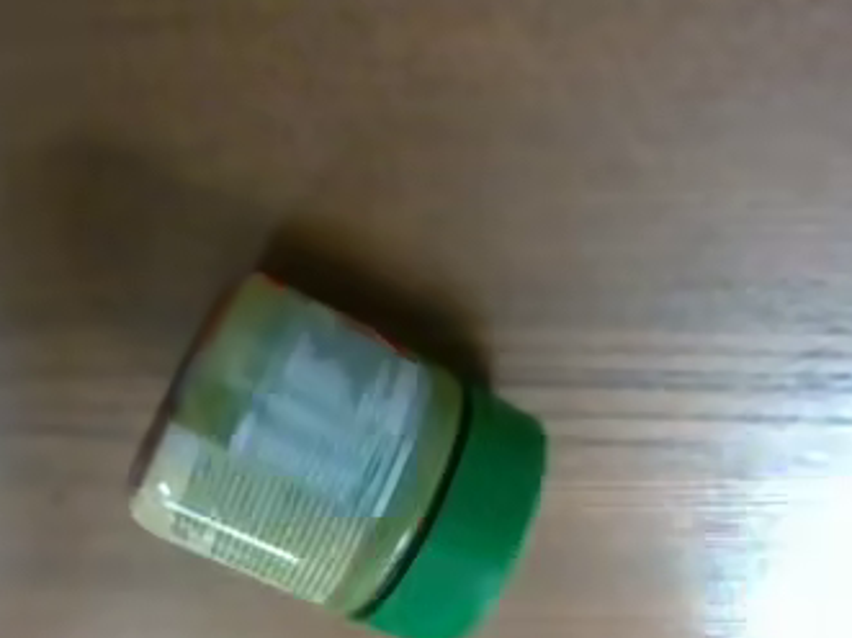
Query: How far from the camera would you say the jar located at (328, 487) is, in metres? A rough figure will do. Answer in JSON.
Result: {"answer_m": 0.19}
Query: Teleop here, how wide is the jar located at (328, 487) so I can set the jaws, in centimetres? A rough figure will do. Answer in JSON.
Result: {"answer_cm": 6}
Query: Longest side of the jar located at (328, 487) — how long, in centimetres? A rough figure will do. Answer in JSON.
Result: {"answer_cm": 9}
